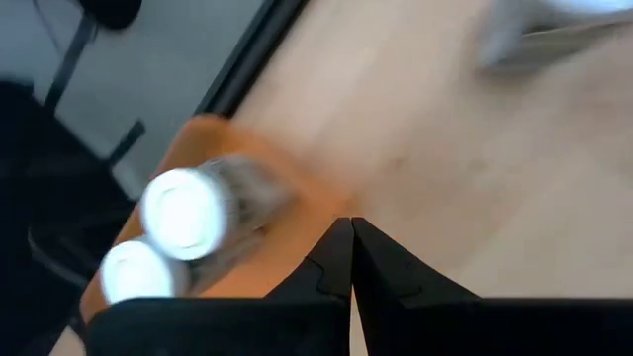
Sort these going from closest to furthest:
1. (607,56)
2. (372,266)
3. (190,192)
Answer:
(372,266) → (190,192) → (607,56)

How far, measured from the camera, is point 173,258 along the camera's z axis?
159mm

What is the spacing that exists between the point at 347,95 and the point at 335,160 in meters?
0.048

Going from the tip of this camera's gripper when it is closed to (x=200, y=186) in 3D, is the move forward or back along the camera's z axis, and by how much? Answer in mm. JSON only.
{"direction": "forward", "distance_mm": 39}

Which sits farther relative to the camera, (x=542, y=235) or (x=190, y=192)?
(x=542, y=235)

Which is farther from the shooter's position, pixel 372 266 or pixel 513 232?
pixel 513 232

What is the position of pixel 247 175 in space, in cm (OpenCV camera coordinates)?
(-4.0, -0.3, 17.9)

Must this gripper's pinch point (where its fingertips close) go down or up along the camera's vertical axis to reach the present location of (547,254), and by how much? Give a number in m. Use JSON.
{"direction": "down", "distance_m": 0.030}

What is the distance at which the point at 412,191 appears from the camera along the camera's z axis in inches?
9.03

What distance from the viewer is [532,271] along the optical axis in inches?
8.48

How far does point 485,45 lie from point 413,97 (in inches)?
2.14

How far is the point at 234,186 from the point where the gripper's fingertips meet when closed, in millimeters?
79

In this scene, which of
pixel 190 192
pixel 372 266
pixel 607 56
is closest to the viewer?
pixel 372 266

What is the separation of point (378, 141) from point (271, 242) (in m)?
0.117

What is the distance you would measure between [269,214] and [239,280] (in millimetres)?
107

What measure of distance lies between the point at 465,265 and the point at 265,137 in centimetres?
17.5

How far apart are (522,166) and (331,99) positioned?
0.451ft

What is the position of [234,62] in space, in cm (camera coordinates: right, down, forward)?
(-6.1, -8.6, 23.2)

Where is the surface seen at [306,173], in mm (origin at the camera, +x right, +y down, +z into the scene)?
(-10, -6, 246)

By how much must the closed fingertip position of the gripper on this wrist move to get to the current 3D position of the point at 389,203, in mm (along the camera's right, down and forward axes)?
(41, -3, 125)

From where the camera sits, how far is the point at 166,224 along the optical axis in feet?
0.505

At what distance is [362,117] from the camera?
23.2 cm

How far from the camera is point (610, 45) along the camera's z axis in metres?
0.191

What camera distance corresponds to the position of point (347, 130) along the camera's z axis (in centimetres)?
23.6

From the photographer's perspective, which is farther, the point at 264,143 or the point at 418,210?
the point at 264,143

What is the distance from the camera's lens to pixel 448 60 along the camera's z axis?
0.214m

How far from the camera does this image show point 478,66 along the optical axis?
0.689 feet
